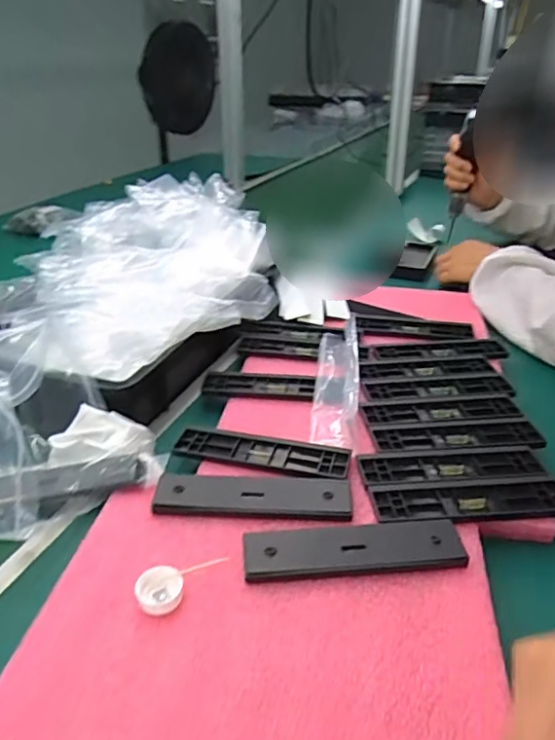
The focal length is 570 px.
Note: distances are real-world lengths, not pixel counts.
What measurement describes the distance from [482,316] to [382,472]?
0.390 meters

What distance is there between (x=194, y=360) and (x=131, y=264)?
0.143 m

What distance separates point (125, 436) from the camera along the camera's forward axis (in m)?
0.517

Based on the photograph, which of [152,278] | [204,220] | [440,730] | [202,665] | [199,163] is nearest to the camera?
[440,730]

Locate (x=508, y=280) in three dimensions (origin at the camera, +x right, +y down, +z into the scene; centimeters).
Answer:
(32.5, -12.5, 80.0)

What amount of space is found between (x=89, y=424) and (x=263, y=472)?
167 mm

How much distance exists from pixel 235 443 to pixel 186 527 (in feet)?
0.347

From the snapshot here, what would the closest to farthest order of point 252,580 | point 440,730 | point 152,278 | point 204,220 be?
point 440,730 → point 252,580 → point 152,278 → point 204,220

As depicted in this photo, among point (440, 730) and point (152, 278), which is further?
point (152, 278)

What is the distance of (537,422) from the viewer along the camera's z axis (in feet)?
1.833

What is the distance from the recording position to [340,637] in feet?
1.184

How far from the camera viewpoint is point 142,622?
37.0 cm

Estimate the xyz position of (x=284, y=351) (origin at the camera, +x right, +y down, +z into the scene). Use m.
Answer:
(0.009, -0.023, 0.697)

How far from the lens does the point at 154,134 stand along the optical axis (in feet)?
8.069

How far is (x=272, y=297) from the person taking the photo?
78.1 centimetres

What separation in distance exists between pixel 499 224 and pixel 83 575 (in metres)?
0.930

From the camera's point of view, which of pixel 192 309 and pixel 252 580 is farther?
pixel 192 309

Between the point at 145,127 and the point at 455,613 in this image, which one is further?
the point at 145,127

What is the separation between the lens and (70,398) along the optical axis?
56.5 centimetres

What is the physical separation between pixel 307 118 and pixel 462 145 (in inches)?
74.37

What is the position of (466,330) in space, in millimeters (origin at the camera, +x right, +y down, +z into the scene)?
(247, -52, 745)

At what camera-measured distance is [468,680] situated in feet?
1.108

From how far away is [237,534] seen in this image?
0.437 m
